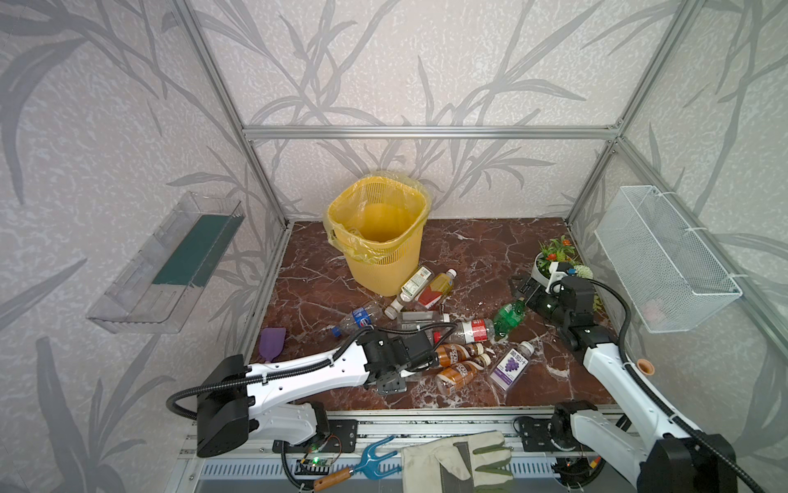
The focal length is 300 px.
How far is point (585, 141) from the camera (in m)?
1.01
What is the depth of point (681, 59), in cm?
76.1
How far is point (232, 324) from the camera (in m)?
0.94
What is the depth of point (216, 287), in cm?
87.0
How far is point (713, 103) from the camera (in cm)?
68.6
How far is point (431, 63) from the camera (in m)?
0.83
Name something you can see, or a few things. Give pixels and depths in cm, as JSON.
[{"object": "green circuit board", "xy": [323, 464], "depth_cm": 71.5}, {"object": "white green work glove", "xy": [465, 461], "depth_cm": 70.7}, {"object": "white wire mesh basket", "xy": [676, 277], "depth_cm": 63.3}, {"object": "purple sponge block", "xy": [271, 339], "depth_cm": 91.2}]
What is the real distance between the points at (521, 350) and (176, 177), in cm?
100.5
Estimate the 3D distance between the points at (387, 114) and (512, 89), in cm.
37.8
